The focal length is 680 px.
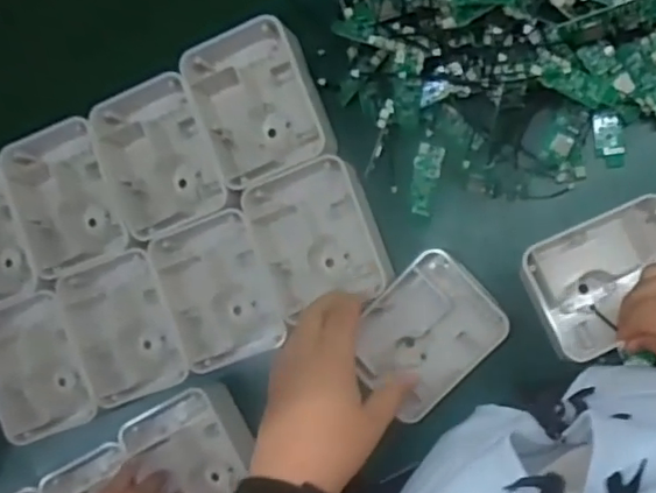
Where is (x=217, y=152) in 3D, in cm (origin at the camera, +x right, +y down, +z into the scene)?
(-8.9, -7.9, 61.8)

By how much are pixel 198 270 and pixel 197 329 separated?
54 mm

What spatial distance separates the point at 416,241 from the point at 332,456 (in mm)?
239

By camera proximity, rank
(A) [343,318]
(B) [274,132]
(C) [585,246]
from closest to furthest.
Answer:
(A) [343,318] → (C) [585,246] → (B) [274,132]

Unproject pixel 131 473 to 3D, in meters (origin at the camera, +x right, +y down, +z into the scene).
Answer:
(-0.170, 0.204, 0.642)

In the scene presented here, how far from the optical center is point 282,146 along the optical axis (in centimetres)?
63.3

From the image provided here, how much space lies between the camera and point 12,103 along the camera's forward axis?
87.8 centimetres

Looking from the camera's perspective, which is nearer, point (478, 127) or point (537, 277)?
point (537, 277)

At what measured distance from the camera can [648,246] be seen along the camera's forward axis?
52.4cm

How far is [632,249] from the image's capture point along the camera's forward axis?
0.53m

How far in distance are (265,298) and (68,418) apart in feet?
0.70

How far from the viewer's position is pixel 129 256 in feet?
2.10

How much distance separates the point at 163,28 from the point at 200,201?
319mm

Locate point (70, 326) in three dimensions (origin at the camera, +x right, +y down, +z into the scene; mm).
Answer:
(-223, 74, 664)

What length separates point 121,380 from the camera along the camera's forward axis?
0.67m

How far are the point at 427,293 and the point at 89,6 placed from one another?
0.56 meters

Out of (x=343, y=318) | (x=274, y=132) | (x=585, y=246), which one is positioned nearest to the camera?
(x=343, y=318)

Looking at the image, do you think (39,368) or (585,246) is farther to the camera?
(39,368)

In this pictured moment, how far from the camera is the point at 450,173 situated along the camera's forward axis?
590 millimetres

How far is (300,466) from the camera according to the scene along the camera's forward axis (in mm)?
416

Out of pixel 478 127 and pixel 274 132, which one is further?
pixel 274 132

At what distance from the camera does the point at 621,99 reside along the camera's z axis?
1.693 ft

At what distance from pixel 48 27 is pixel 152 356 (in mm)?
435
